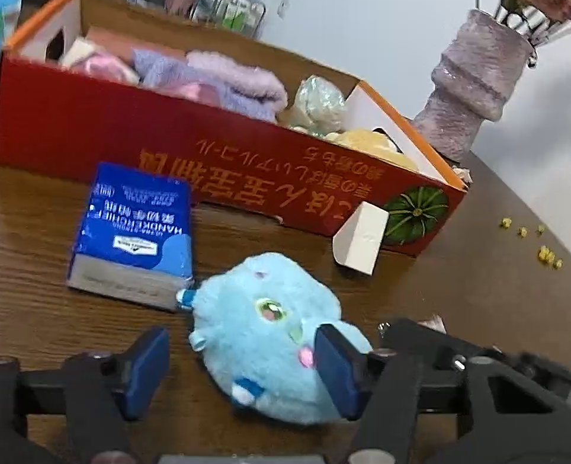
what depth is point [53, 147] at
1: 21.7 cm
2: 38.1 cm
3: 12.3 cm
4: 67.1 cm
1

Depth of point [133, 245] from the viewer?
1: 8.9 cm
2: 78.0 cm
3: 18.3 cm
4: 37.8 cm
3

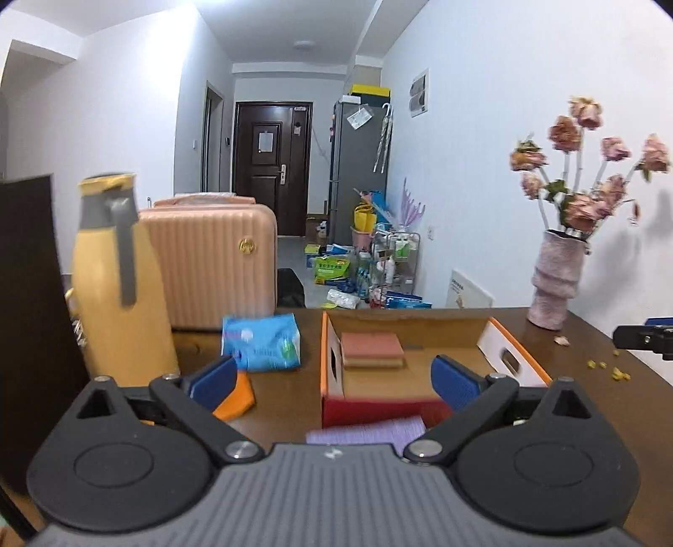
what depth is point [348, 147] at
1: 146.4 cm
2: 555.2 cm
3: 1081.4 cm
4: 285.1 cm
4

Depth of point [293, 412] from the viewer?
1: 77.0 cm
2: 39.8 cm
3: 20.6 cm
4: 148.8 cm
2

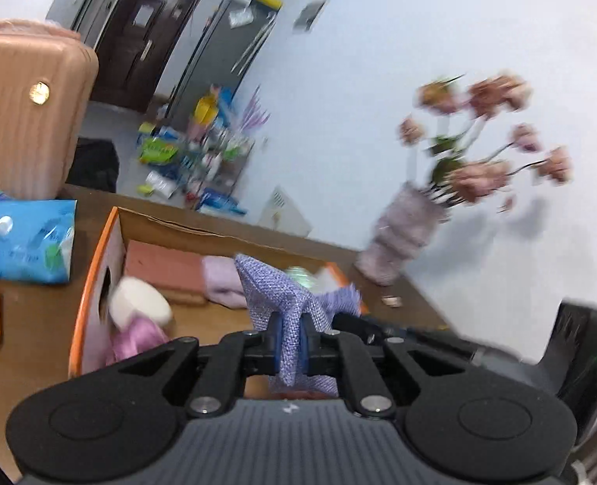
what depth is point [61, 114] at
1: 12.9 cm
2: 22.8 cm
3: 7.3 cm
2

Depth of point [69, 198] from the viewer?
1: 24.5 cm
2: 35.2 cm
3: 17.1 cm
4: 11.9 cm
2

